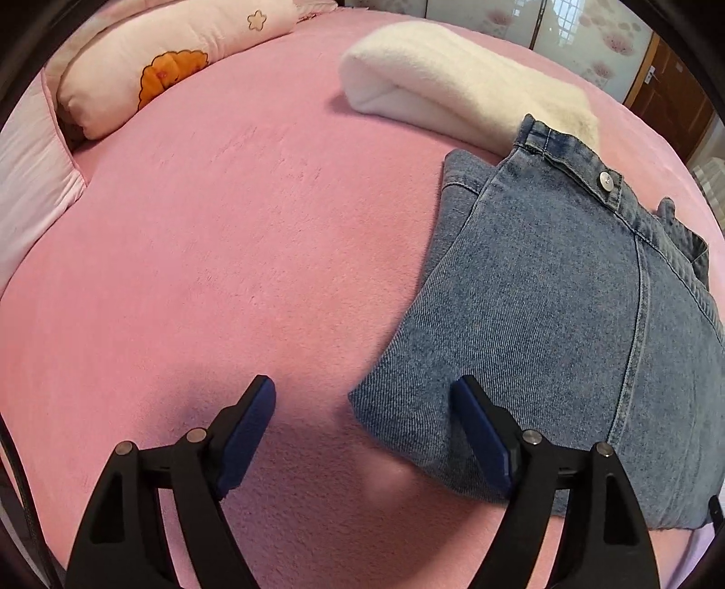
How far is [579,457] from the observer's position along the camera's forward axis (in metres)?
0.058

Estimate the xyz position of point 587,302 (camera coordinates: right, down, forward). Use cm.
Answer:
(12.3, -0.3, 11.4)

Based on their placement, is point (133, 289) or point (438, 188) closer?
point (133, 289)

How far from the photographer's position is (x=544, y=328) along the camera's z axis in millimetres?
110

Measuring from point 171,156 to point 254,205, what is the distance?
12.8cm

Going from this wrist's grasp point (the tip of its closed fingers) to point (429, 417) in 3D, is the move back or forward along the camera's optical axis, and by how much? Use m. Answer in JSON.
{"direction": "back", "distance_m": 0.035}

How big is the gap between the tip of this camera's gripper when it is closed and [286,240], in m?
0.077

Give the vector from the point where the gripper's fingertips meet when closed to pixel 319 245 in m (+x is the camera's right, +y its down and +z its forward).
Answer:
(-0.020, -0.065, 0.002)

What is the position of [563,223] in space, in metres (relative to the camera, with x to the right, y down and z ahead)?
(0.126, -0.052, 0.135)

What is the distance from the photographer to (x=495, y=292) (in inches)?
4.64

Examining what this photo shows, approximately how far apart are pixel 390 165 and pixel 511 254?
0.093 metres

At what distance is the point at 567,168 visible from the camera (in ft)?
0.472

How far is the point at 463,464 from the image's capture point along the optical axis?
0.089m

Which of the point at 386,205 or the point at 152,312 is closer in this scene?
the point at 152,312

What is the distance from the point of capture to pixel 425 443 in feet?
0.305

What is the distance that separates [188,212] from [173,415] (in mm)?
119

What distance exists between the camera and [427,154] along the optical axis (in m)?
0.168

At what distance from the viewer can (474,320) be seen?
11.3cm

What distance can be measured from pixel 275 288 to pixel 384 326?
0.168 ft

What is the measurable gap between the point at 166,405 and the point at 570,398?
0.179 m

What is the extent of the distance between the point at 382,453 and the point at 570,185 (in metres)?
0.208

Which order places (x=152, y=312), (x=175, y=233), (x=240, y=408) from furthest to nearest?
(x=175, y=233)
(x=152, y=312)
(x=240, y=408)

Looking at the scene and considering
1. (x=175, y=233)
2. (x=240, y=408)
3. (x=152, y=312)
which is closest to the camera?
(x=240, y=408)

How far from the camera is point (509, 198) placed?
14.0 cm

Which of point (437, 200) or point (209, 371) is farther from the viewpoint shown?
point (437, 200)

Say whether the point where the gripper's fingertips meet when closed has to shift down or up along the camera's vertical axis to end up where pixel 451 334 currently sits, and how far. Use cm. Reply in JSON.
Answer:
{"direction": "up", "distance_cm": 2.4}

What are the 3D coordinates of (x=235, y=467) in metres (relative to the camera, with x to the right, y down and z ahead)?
(-0.037, 0.047, 0.068)
